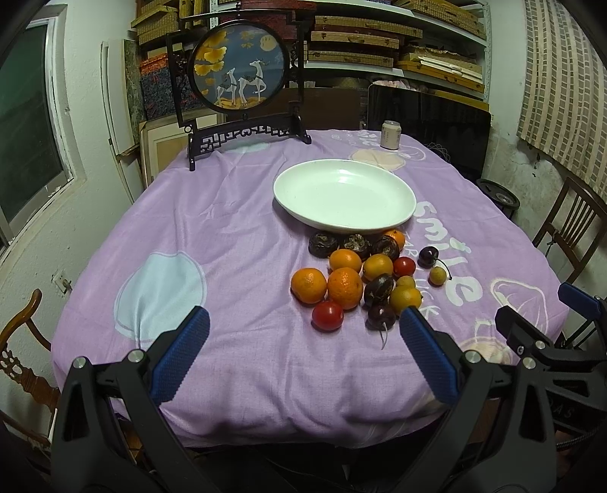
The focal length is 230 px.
Of pixel (421, 302) and pixel (418, 184), the one nearer the lens is pixel (421, 302).
Along the camera's viewing axis, pixel (291, 146) is 68 cm out.
The offset in depth of pixel (230, 369) relative to pixel (457, 358) is 13 cm.
The distance between the lens and pixel (423, 355) is 8 cm.
The distance from the camera to pixel (386, 86) comes out to 109 cm.
The distance of pixel (457, 358) from pixel (423, 355) is about 2 cm.
